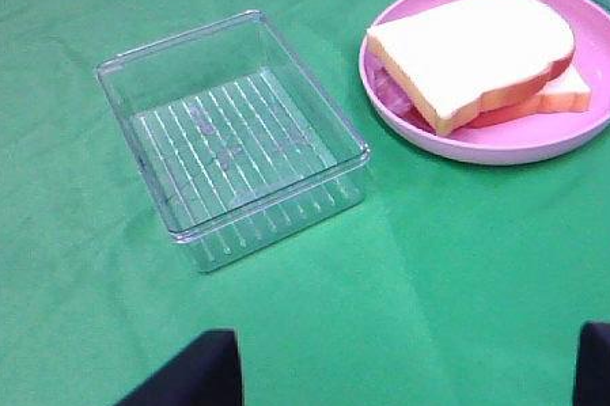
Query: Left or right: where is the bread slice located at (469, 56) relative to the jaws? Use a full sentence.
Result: To grasp the bread slice located at (469, 56), the jaws have to slide right.
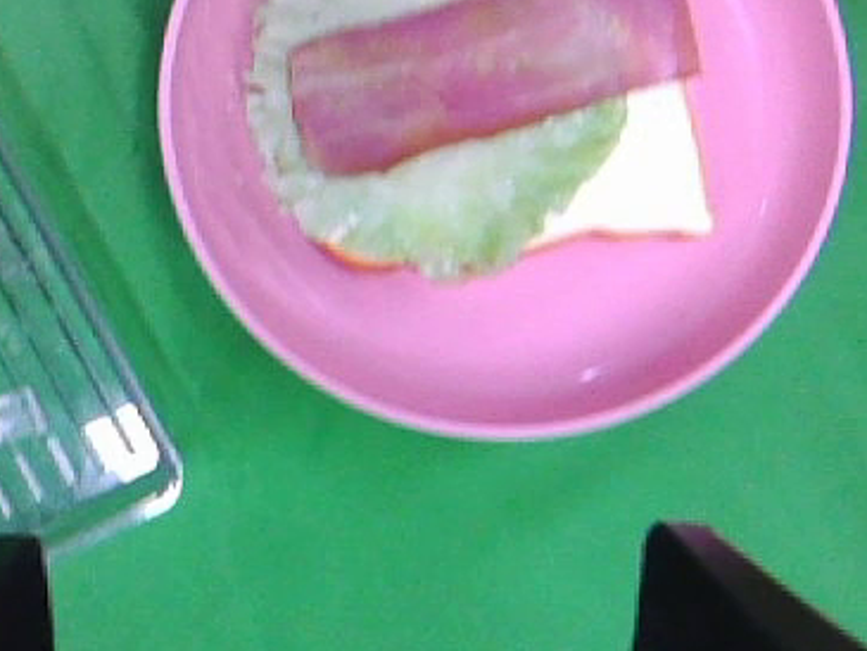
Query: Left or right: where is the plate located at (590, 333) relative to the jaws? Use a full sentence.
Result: To grasp the plate located at (590, 333), the jaws have to slide right.
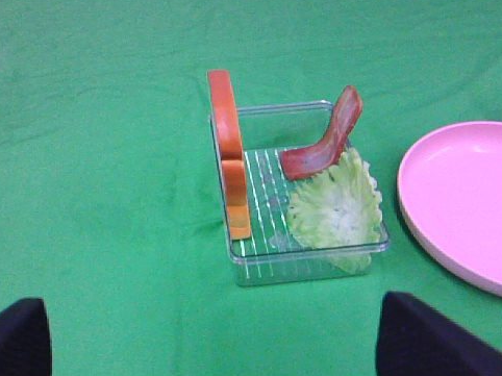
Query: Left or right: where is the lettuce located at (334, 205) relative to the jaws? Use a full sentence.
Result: To grasp the lettuce located at (334, 205), the jaws have to slide right.
